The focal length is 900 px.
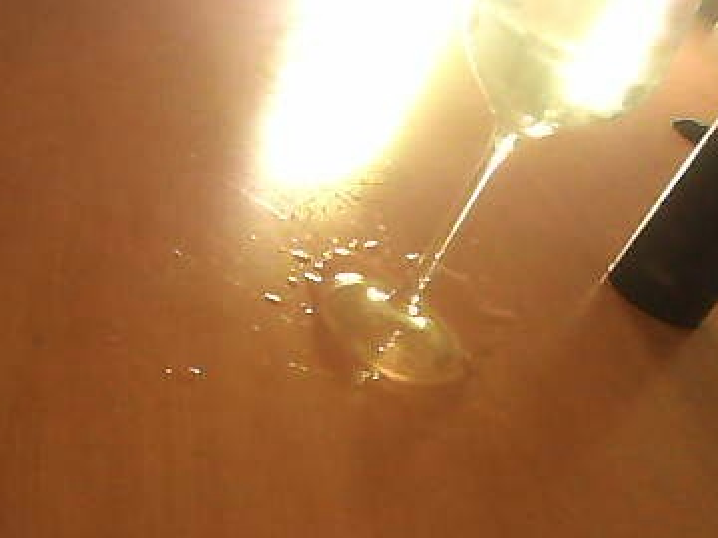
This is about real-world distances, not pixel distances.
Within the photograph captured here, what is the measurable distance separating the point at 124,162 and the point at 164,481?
205 mm

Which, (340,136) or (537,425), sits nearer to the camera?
(537,425)

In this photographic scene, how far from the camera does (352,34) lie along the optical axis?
2.521 ft

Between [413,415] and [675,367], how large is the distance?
8.01 inches

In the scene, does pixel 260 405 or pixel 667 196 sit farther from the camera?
pixel 667 196

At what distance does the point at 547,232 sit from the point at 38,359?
14.80 inches

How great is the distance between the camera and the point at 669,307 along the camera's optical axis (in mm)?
556

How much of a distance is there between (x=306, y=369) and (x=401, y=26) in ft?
1.819

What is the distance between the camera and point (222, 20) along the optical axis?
0.664 m

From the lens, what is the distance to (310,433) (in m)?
0.330

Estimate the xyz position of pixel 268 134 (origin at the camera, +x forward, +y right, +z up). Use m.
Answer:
(0.537, -0.053, 0.079)

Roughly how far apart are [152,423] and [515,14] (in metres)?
0.196

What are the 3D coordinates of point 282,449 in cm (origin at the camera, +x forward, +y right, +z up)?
(31.6, -2.7, -6.4)

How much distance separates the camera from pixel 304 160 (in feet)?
1.732

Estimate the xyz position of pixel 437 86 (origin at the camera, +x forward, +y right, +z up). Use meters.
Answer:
(0.749, 0.062, 0.144)

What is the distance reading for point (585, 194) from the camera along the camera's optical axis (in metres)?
0.685

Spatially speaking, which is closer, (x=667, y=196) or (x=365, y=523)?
(x=365, y=523)

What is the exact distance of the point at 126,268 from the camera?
14.39 inches

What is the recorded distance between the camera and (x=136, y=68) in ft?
1.752

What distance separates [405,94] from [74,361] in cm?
44.8

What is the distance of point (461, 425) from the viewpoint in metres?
0.376
